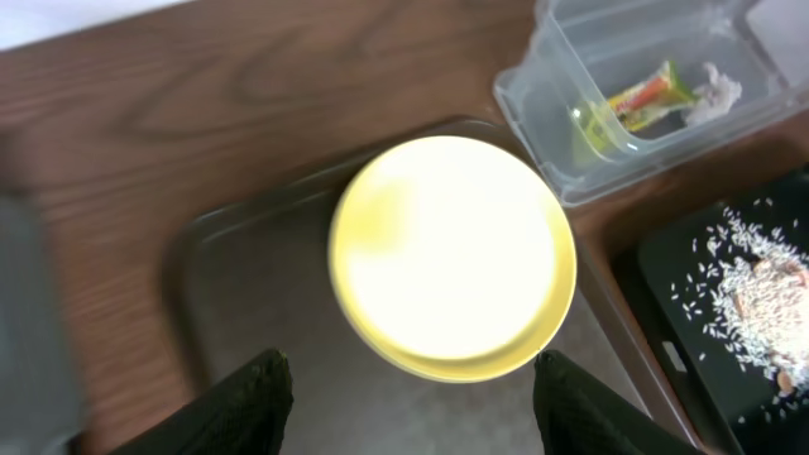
| end effector advance needed to reach the yellow plate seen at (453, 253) | 211 millimetres |
| the yellow plate horizontal side vs hand | right |
